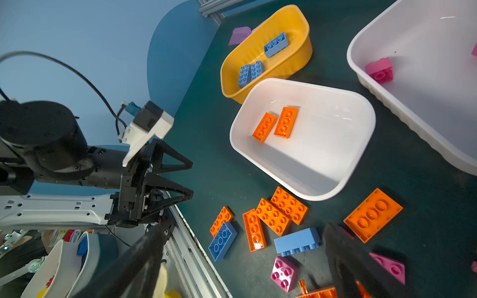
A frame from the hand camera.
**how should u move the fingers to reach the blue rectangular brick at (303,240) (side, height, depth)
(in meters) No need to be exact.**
0.10 to the right, then 0.15 down, then 0.10 forward

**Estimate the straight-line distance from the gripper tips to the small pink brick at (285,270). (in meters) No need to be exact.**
0.23

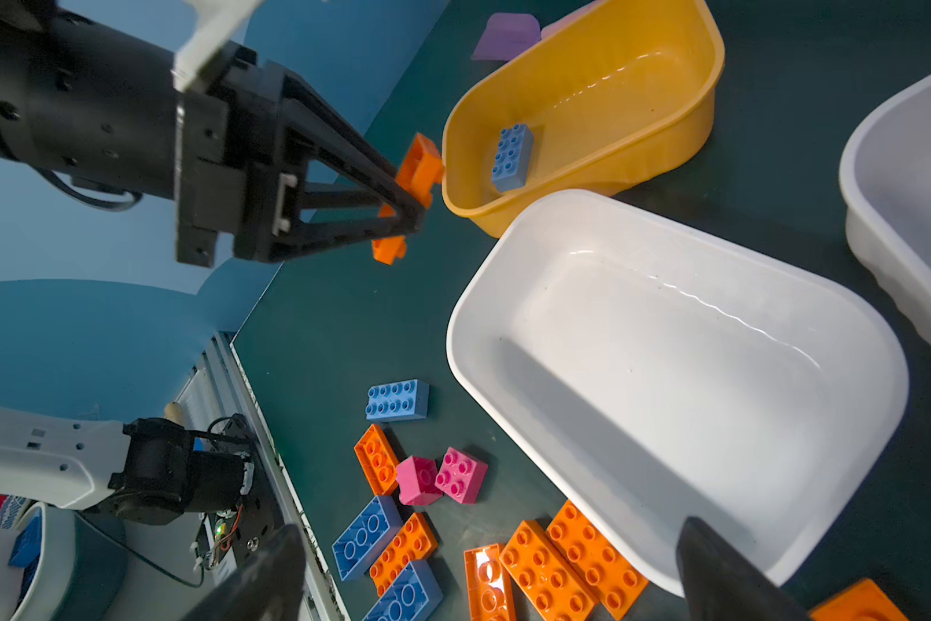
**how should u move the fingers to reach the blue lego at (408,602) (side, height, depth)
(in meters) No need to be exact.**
0.06 to the left, then 0.23 down, then 0.12 forward

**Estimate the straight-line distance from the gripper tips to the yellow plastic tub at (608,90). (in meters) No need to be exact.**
0.42

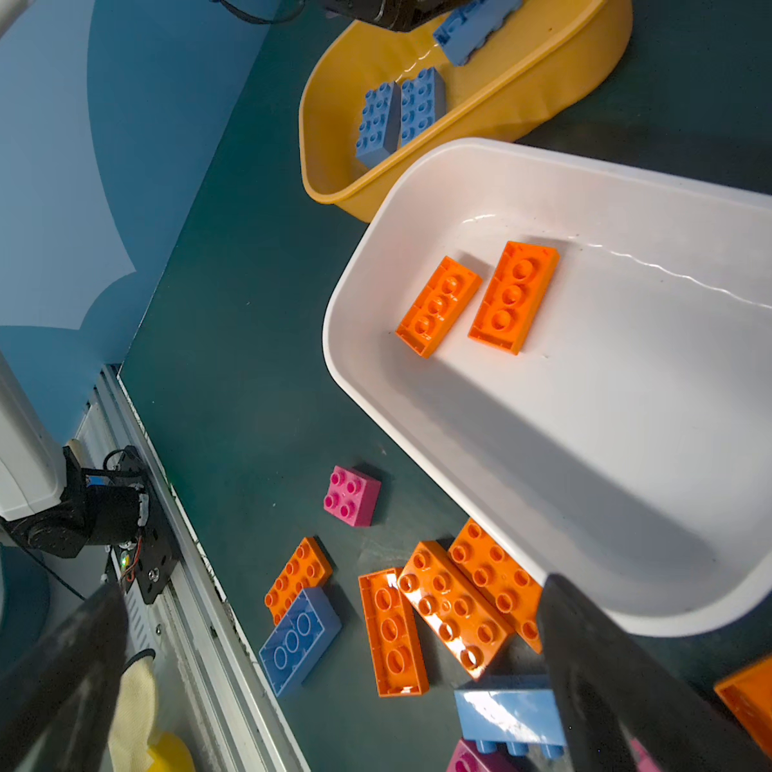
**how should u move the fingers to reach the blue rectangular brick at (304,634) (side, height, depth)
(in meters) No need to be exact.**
0.01 to the left, then 0.21 down, then 0.13 forward

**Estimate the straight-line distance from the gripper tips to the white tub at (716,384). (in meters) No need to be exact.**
0.22

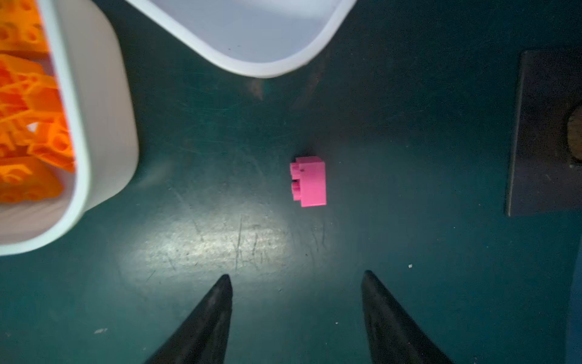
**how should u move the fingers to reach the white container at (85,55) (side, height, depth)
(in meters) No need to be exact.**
0.11 to the left, then 0.09 up, then 0.07 forward

